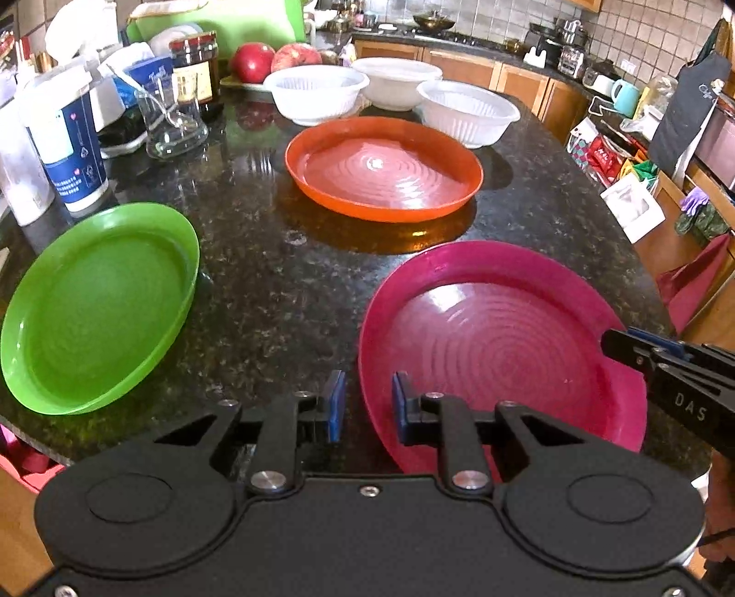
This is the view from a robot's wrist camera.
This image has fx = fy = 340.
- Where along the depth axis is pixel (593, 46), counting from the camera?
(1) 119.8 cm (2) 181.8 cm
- 2
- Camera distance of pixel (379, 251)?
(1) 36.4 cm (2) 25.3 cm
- 2
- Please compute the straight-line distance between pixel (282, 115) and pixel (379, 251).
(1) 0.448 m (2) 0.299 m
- 2
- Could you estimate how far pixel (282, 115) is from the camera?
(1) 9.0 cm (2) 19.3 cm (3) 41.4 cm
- 3
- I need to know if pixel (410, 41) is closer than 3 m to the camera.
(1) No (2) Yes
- 2
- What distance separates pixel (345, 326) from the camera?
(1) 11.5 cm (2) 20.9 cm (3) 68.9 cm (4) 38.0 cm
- 2
